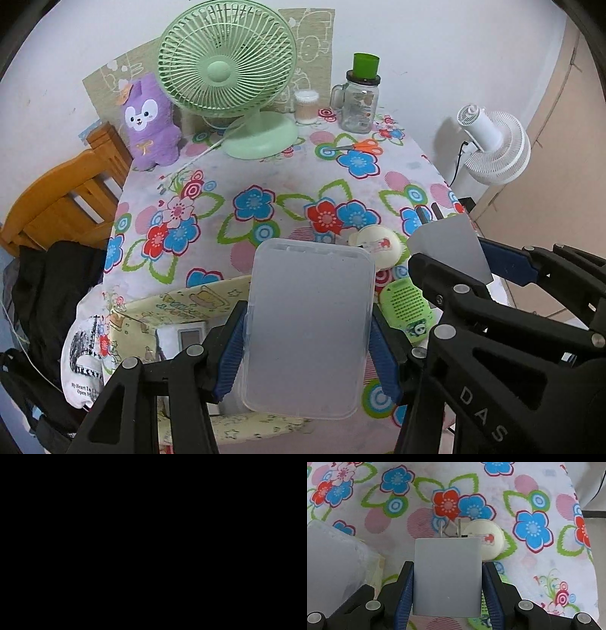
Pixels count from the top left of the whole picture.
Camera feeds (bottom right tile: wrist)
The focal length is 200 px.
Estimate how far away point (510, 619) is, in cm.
6.9
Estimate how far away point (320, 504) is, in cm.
38.0
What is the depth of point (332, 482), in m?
0.407
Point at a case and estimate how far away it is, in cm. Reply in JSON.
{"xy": [327, 571], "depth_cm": 11.0}
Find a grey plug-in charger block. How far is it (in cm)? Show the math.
Pixel: (447, 574)
Edge pixels: (413, 575), (481, 578)
Size in pixels = √((481 - 413)² + (578 - 575)²) = 68 px
Real size ≈ 3.7 cm
Distance from the camera = focal length × real size / size in pixels = 200 × 3.7 / 68 = 10.9 cm
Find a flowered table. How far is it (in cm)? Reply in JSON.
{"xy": [541, 477], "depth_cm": 39.3}
